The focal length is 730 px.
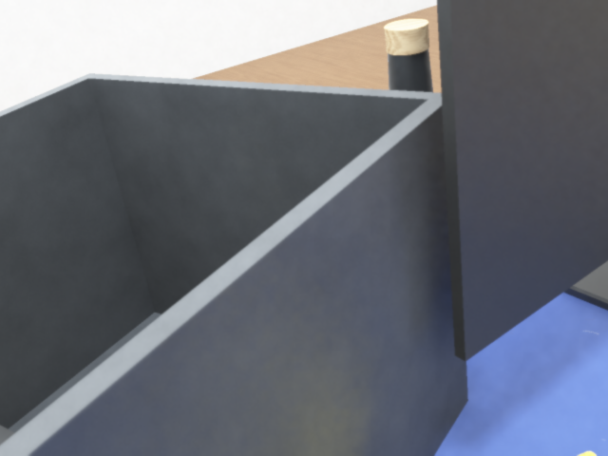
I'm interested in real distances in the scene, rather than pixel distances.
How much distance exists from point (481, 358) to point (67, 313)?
1.044ft

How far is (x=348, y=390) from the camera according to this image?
0.349 m

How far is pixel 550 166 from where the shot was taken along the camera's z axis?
0.411 metres

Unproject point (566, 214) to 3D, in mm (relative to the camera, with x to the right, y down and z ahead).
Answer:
(156, -8, 437)

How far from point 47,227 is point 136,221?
8.1cm

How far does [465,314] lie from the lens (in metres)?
0.403

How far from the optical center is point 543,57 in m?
0.377

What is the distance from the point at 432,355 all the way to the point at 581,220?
124mm

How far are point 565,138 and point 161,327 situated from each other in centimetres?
27.2

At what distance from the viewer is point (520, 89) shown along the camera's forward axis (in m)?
0.372

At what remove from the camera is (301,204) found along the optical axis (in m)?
0.306

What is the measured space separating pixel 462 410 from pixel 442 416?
3.7 cm

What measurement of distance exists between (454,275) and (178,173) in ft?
0.781

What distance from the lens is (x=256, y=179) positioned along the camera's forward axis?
19.62 inches

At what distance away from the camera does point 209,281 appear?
26.1 cm

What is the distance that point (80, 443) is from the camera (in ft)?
0.689

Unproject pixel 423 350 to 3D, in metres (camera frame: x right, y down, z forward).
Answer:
(0.068, 0.070, 0.420)

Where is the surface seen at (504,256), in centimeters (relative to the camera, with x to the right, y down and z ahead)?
(11.2, 1.6, 41.0)
